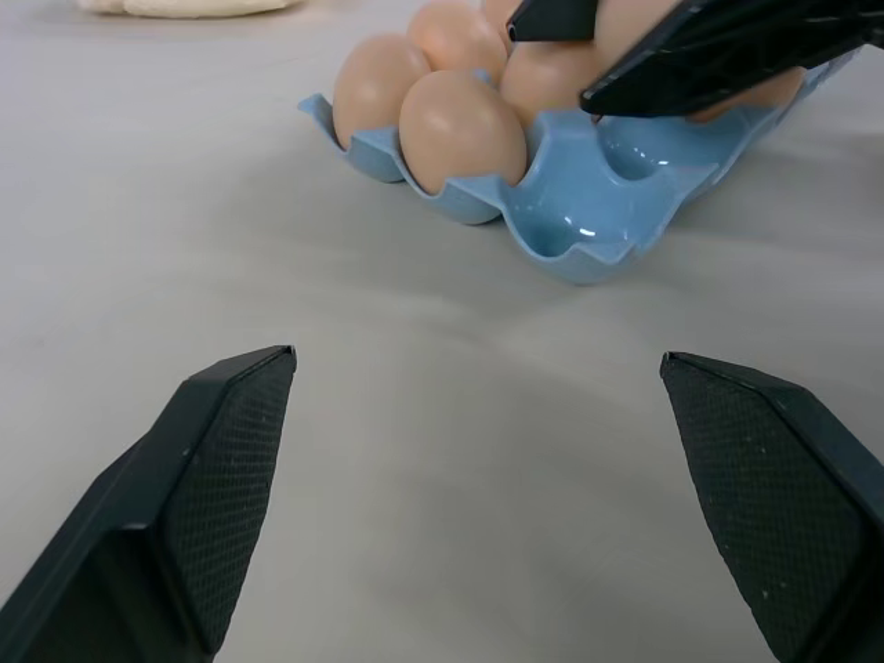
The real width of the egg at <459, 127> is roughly four centimetres.
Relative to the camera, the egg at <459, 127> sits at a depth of seventeen centimetres.
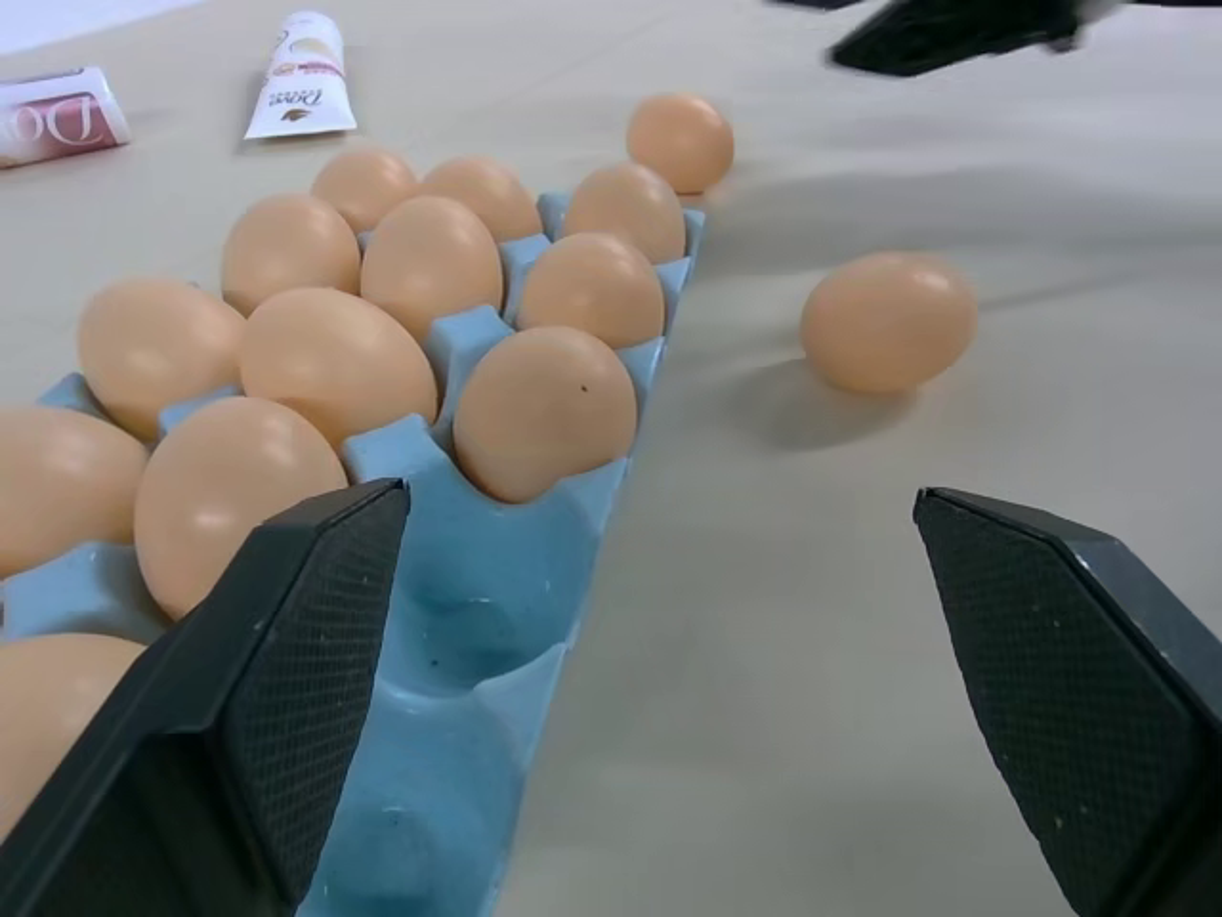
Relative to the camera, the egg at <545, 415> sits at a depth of seventeen centimetres.
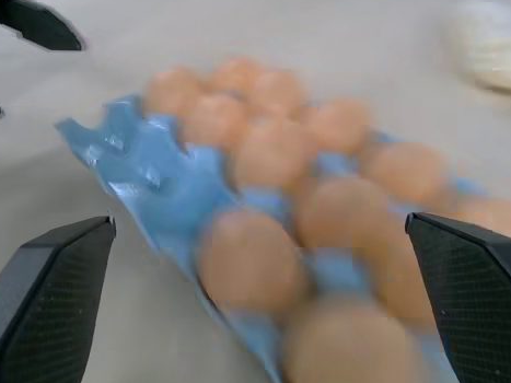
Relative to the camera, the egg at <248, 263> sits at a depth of sixteen centimetres.
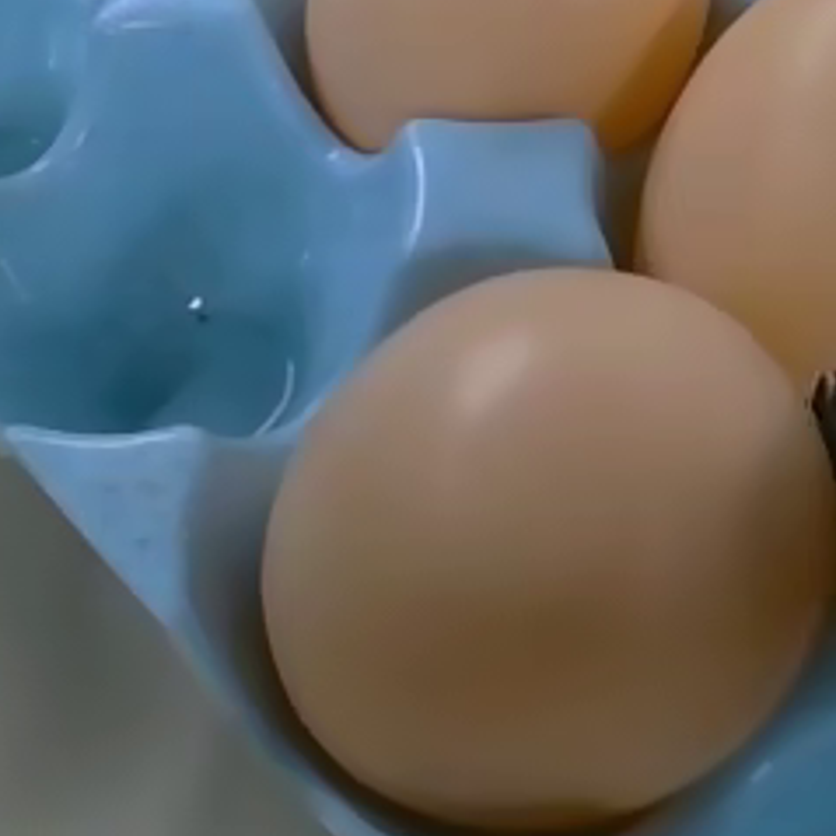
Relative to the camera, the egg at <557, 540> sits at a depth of nine centimetres.
